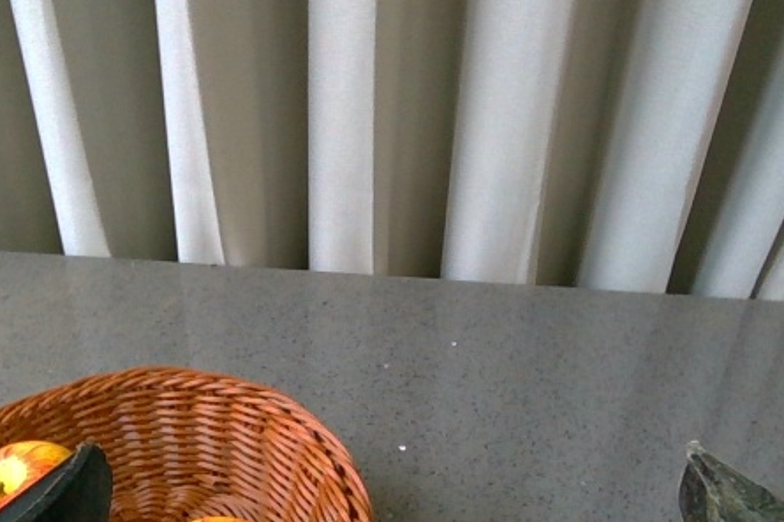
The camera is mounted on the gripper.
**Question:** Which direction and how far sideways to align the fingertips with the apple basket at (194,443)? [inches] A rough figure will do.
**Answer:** Best guess: 3 in left.

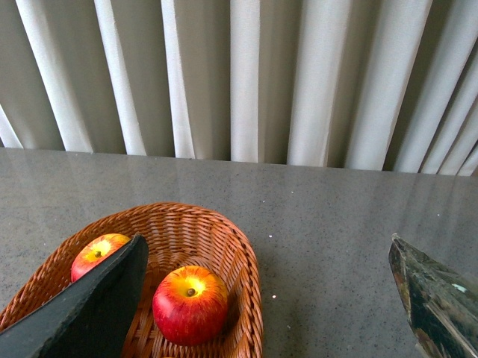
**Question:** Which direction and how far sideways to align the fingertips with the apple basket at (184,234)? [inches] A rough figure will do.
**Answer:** Best guess: 3 in left.

